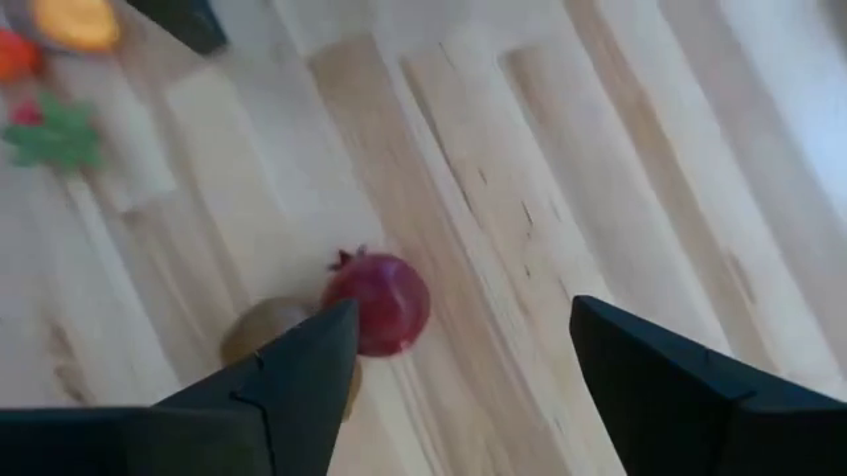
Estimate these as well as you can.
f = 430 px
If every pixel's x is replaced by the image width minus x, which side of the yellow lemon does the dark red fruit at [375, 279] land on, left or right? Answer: left
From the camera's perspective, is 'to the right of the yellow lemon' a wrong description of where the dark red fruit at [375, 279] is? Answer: no
